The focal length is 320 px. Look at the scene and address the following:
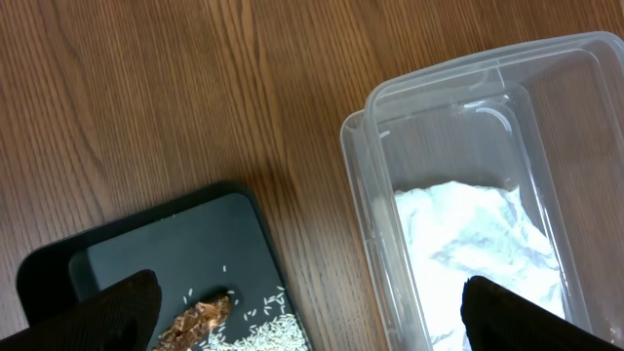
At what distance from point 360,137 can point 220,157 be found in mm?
130

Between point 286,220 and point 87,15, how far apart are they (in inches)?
10.31

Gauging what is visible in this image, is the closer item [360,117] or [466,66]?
[466,66]

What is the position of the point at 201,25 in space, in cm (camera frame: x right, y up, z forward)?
(-10.5, 14.2, 29.5)

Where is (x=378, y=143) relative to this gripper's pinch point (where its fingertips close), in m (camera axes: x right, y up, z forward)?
(0.042, 0.054, 0.104)

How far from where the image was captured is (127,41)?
288 mm

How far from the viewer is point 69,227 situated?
0.27 metres

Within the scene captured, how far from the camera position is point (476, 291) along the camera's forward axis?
0.09 meters

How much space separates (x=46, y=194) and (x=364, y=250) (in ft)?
0.94

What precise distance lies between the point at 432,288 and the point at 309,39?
252 mm

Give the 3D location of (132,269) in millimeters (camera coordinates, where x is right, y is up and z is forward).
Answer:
(-158, -81, 273)

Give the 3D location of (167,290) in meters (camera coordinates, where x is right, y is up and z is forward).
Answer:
(-0.127, -0.099, 0.275)

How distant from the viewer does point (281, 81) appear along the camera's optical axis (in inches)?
11.71

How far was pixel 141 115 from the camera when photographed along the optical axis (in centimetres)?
28.5

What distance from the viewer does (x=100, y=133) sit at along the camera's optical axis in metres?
0.28

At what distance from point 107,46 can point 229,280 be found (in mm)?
240

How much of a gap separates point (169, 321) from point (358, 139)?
0.763 feet

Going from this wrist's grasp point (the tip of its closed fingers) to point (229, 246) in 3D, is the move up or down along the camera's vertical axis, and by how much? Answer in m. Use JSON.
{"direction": "down", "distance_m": 0.028}

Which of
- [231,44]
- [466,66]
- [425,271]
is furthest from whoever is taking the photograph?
[231,44]

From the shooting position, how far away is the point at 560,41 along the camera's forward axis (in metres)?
0.21

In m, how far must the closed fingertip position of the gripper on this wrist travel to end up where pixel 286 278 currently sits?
0.20

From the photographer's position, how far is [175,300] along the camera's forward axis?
275 millimetres

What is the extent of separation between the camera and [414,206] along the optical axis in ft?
0.90

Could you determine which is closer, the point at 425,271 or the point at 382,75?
the point at 425,271

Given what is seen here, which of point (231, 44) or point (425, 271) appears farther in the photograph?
point (231, 44)

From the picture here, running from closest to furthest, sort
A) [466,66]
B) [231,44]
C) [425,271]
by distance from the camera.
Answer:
[466,66] → [425,271] → [231,44]

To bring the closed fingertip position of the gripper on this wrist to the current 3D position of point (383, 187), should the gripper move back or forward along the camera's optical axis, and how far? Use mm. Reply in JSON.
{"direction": "forward", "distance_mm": 107}
